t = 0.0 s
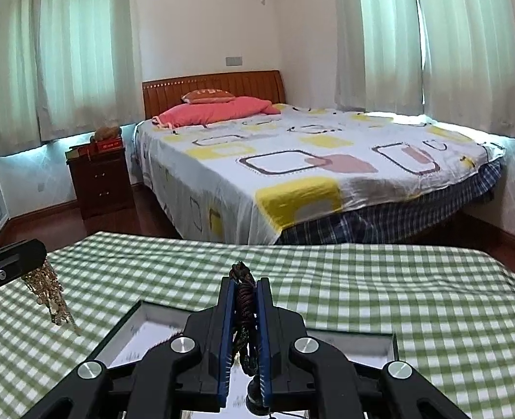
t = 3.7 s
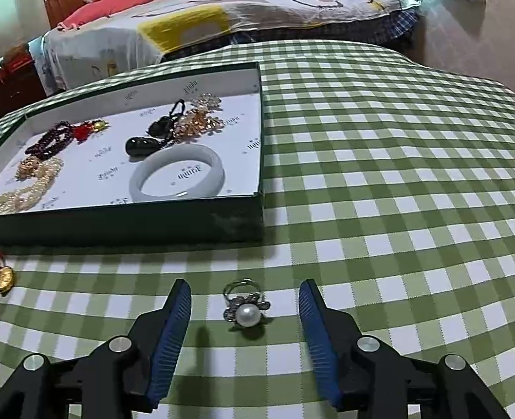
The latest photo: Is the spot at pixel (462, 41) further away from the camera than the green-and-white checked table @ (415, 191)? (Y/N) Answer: Y
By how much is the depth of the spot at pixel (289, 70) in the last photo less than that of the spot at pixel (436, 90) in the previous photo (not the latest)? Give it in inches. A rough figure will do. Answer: 42 inches
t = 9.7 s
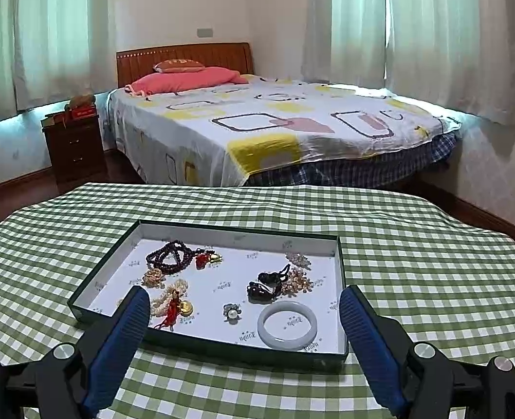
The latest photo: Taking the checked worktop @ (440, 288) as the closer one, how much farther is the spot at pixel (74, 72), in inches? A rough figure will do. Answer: Around 62 inches
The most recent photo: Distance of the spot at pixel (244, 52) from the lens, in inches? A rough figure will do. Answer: Around 110 inches
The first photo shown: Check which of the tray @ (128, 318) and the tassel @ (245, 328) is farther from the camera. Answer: The tray
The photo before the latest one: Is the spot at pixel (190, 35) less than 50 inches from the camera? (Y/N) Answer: Y
